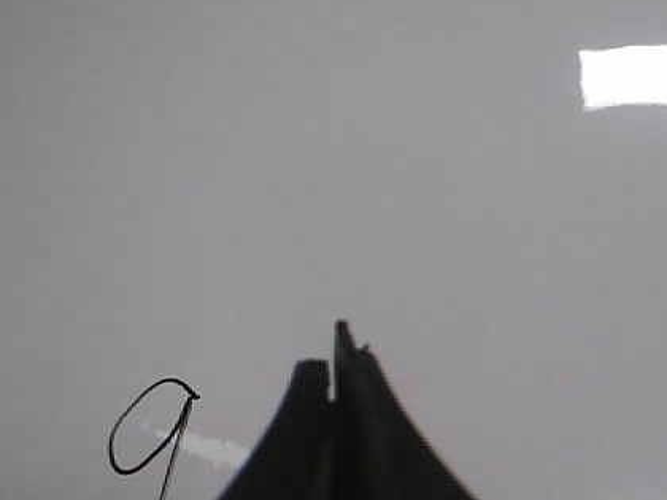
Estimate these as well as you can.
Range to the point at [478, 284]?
45.4 cm.

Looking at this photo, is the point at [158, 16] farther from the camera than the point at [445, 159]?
Yep.

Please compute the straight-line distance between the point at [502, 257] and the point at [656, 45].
15.9 cm or so.

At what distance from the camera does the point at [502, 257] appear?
Its depth is about 45.5 cm.

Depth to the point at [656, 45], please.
About 46.7 cm from the camera.

